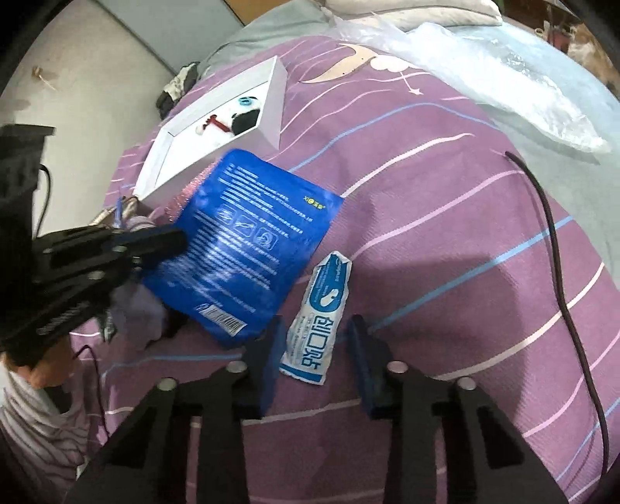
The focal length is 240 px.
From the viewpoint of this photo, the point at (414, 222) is one hundred nineteen millimetres away.
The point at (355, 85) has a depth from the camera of one hundred eighty-six millimetres.
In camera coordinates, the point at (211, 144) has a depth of two hundred seventy-five millimetres.
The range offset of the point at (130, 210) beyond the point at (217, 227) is one hundred thirteen millimetres.
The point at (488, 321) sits eighty-nine millimetres from the camera.
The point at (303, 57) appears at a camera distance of two hundred sixty-one millimetres.
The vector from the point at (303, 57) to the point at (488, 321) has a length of three hundred ninety millimetres.
